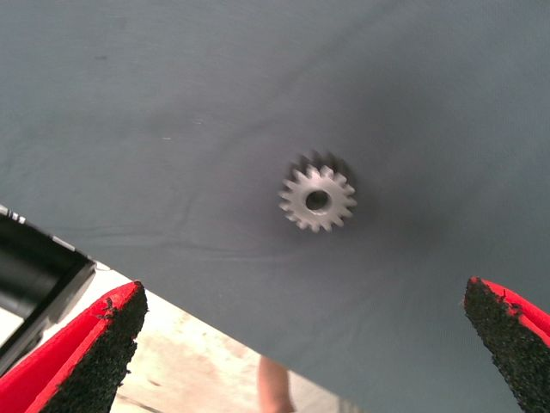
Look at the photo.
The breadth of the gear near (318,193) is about 40 mm.
